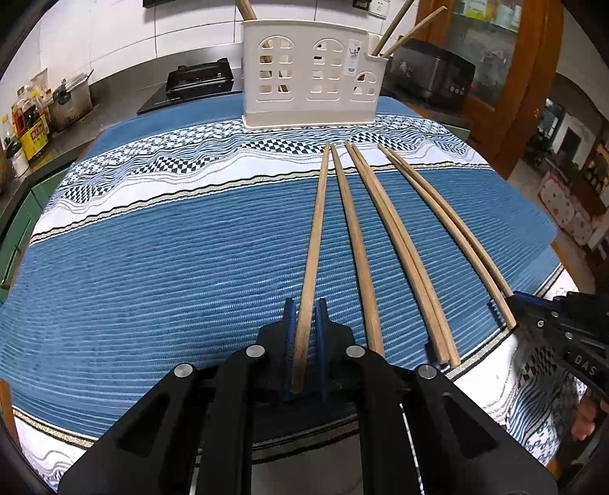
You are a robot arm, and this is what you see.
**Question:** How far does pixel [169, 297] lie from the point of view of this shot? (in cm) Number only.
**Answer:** 12.2

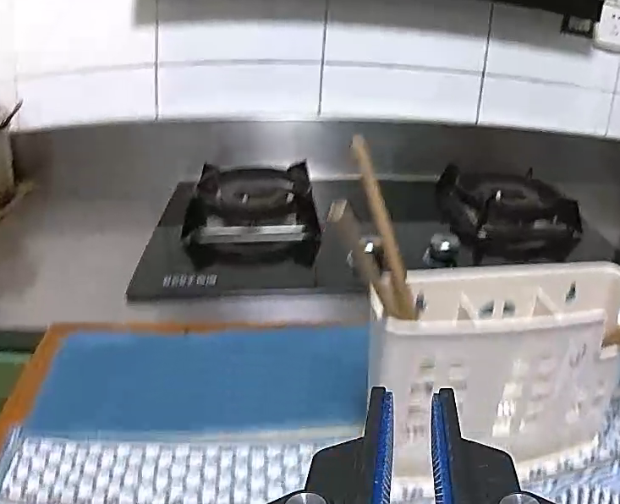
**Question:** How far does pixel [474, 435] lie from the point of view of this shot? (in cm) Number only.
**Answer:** 33.1

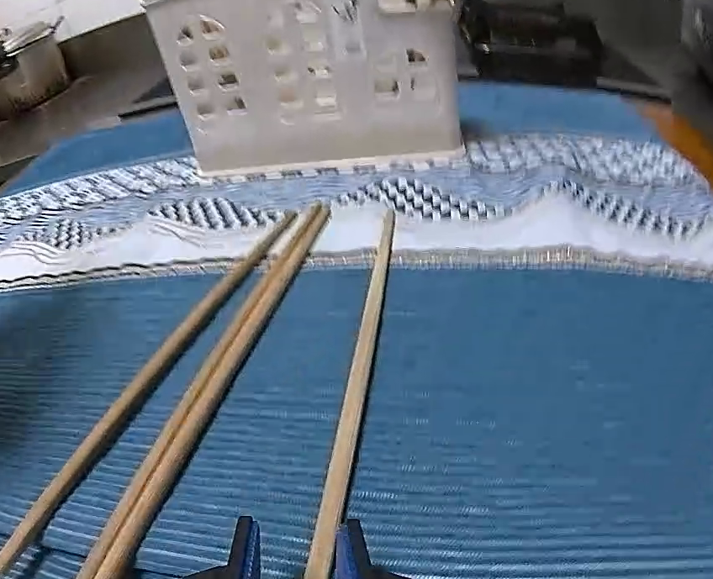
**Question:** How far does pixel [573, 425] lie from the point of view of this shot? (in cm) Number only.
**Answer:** 17.1

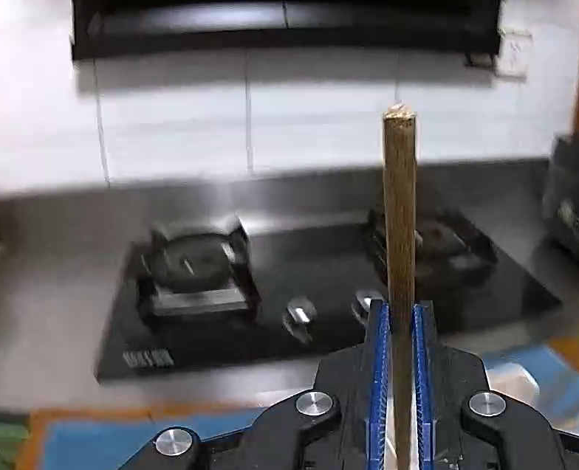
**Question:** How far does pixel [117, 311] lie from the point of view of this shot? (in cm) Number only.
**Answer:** 72.6

